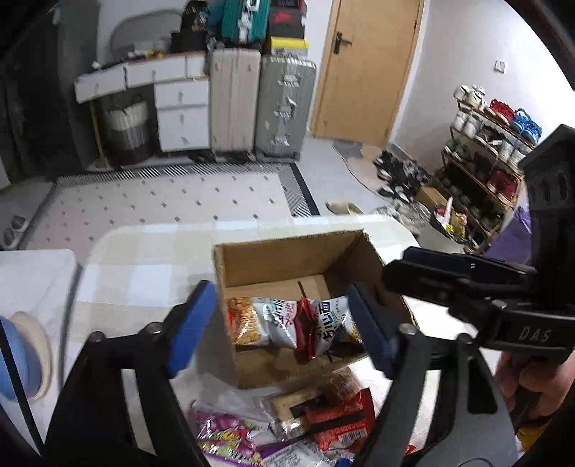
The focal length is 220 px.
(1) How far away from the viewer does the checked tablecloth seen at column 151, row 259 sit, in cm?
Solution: 36.6
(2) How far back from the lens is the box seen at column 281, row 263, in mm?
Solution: 319
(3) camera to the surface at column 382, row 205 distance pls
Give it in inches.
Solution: 64.1
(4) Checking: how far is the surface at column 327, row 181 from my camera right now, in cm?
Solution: 176.0
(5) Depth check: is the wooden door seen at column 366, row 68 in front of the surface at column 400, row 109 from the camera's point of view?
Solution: yes
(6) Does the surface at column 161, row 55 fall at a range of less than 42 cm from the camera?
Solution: no
